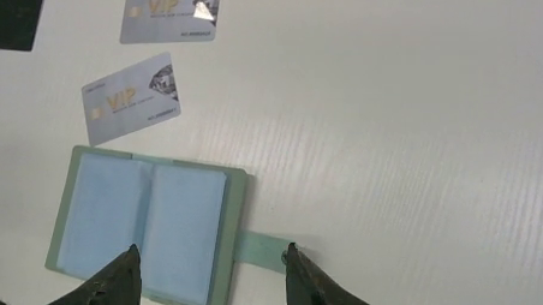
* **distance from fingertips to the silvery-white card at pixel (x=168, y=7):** 11.2 inches
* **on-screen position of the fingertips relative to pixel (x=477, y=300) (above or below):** above
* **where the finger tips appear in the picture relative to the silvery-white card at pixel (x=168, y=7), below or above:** below
